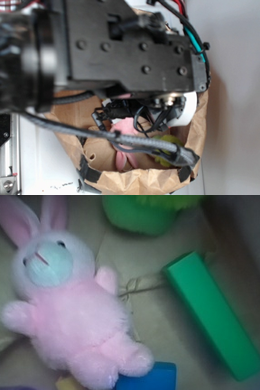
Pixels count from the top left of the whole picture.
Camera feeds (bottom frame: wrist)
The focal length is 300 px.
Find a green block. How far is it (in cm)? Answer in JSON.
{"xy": [214, 314], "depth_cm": 13.8}
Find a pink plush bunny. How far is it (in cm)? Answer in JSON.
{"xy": [72, 306], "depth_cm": 12.7}
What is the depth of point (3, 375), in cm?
16.4
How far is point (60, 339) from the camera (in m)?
0.12
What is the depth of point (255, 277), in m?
0.17
